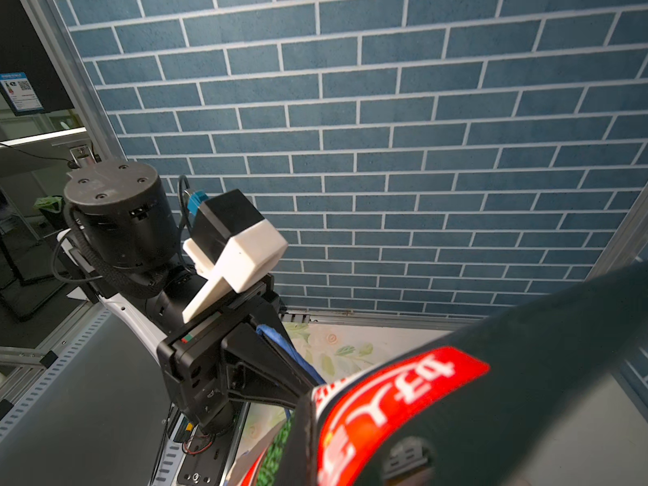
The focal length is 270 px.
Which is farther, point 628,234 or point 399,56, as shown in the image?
point 628,234

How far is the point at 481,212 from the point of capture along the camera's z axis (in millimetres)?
561

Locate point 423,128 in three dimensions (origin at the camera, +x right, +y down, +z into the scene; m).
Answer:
(0.169, -0.182, 0.487)

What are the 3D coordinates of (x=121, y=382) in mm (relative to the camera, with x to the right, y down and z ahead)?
(-441, 284, 559)

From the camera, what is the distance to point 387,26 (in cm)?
41.4

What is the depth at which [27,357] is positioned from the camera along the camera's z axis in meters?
0.60

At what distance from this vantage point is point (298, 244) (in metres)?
0.64

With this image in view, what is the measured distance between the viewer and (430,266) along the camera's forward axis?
642 millimetres

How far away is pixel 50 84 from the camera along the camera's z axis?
0.54m

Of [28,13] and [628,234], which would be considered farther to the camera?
[628,234]

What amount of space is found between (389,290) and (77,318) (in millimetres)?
841

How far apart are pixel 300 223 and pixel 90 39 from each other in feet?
1.55

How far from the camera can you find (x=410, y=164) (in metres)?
0.52

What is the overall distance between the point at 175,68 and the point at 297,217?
33.2cm

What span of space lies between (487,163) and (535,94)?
0.354 ft

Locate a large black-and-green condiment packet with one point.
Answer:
(484, 400)

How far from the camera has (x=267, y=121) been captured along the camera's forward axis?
0.50m

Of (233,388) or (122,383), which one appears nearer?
(233,388)
